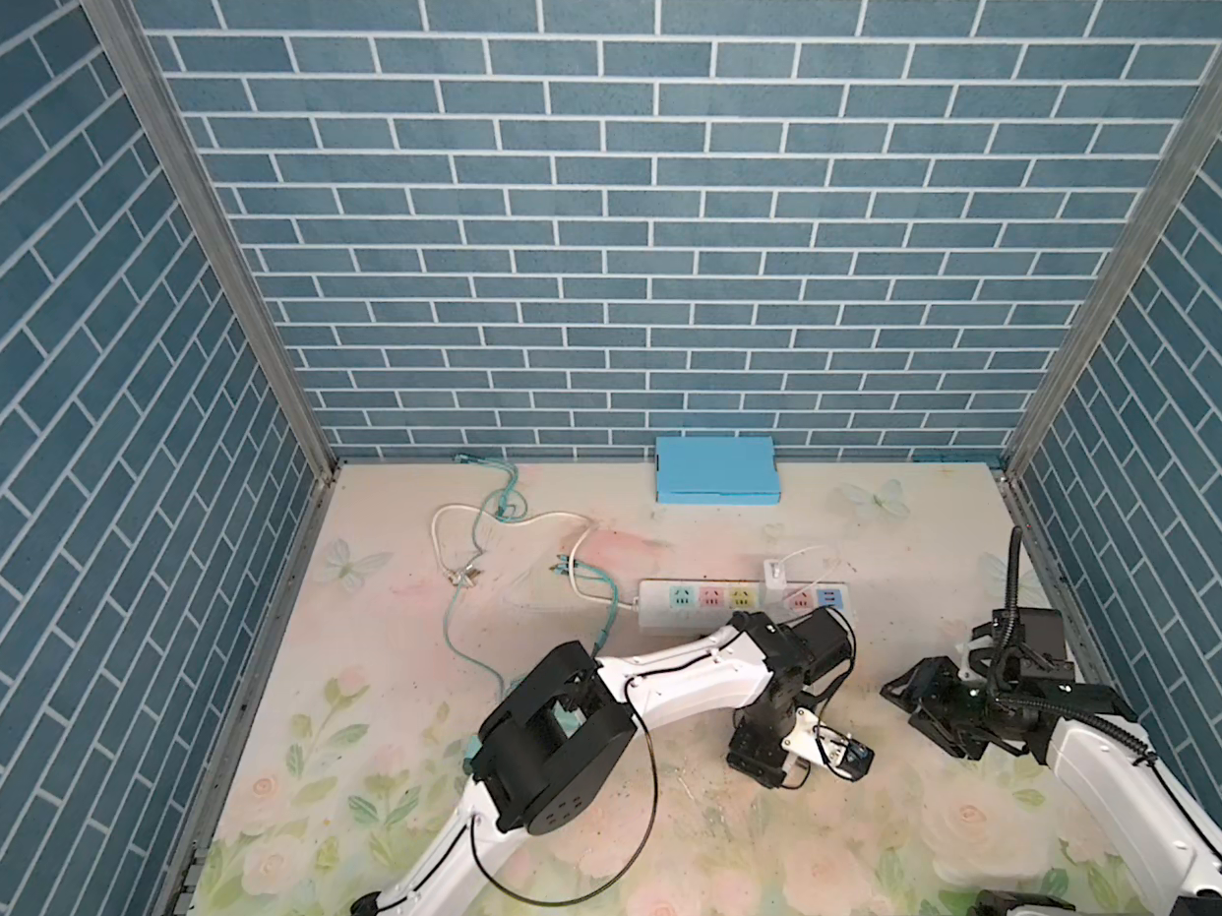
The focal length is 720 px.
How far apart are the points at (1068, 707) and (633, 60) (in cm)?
78.6
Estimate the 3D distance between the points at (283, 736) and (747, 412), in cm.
82.5
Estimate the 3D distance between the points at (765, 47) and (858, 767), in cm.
79.3
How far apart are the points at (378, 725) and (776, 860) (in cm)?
52.4
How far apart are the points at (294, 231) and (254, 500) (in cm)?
38.6
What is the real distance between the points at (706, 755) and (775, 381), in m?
0.588
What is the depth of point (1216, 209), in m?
0.847
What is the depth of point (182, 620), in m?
0.891
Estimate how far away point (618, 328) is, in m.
1.073
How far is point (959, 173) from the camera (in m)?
0.908
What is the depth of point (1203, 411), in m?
0.857
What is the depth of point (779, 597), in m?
1.006
